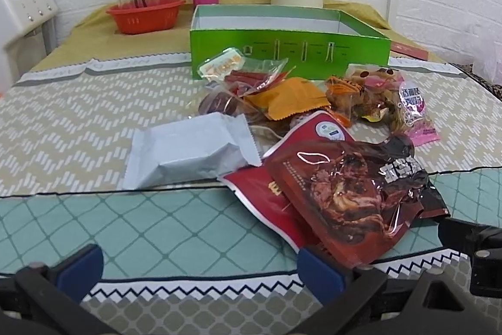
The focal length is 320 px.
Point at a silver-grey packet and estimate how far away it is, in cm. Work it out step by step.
Position in the image: (191, 151)
Opposite edges: (125, 163), (253, 138)
Size in the image = √((253 - 125)² + (163 - 138)²) = 130 px
Physical size ≈ 10.4 cm
Distance from the camera = focal length · physical size / size in the image = 320 · 10.4 / 130 = 25.6 cm
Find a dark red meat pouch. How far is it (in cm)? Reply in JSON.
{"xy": [360, 194], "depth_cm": 19.7}
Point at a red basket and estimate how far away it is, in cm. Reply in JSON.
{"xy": [146, 15], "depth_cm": 61.2}
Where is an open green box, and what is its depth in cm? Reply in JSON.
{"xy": [286, 49], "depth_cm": 38.2}
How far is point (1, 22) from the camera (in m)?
0.534
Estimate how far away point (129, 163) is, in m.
0.254
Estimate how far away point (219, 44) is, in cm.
38.2
